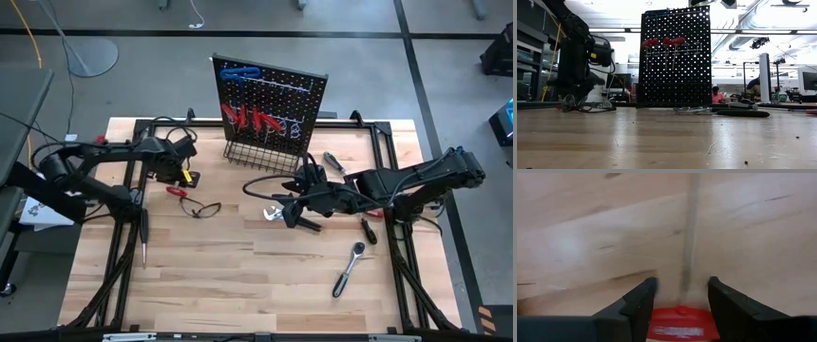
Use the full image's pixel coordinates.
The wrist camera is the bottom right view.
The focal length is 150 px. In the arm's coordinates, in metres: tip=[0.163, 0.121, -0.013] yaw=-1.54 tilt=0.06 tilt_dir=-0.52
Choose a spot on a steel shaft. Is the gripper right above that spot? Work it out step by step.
Steel shaft: at (689, 243)
Going straight down, the gripper lands at: (682, 285)
Gap right in the image ≈ 0.004 m
Gap up in the image ≈ 0.032 m
Image right, in the arm's axes = (cos(yaw), sin(yaw)) = (cos(-1.54), sin(-1.54)) = (0.031, -1.000)
Image up, in the arm's axes = (-sin(yaw), cos(yaw)) = (1.000, 0.031)
Move = gap right × image right + gap up × image up = 0.004 × (0.031, -1.000) + 0.032 × (1.000, 0.031) = (0.032, -0.003) m
Goal = tip + move = (0.163, 0.121) + (0.032, -0.003) = (0.195, 0.118) m
Length of the move = √(0.032² + (-0.003)²) = 0.032 m
Lined up (within 0.02 m)? 0.032 ≥ 0.02, so no
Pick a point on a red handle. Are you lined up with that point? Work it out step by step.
Red handle: at (681, 323)
Going straight down, the gripper lands at: (682, 285)
Gap right in the image ≈ -0.001 m
Gap up in the image ≈ -0.022 m
Image right, in the arm's axes = (cos(yaw), sin(yaw)) = (cos(-1.54), sin(-1.54)) = (0.031, -1.000)
Image up, in the arm's axes = (-sin(yaw), cos(yaw)) = (1.000, 0.031)
Move = gap right × image right + gap up × image up = -0.001 × (0.031, -1.000) + (-0.022) × (1.000, 0.031) = (-0.022, 0.000) m
Goal = tip + move = (0.163, 0.121) + (-0.022, 0.000) = (0.141, 0.121) m
Length of the move = √((-0.022)² + 0.000²) = 0.022 m
Lined up (within 0.02 m)? 0.022 ≥ 0.02, so no
